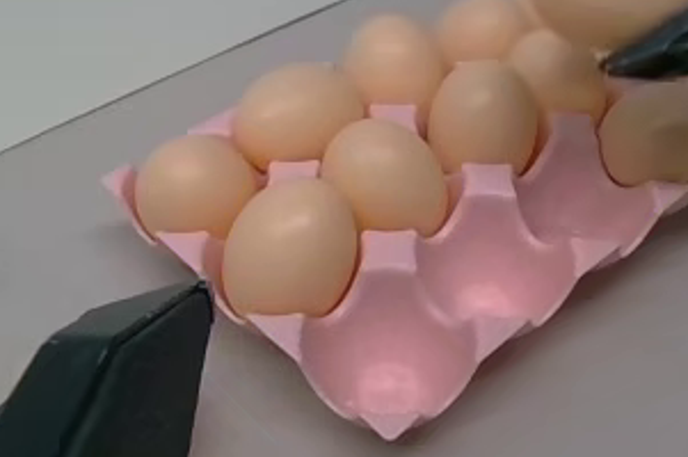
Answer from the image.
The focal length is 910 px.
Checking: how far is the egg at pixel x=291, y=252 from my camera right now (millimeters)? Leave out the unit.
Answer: 256
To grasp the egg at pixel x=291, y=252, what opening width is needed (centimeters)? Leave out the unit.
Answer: 3.8
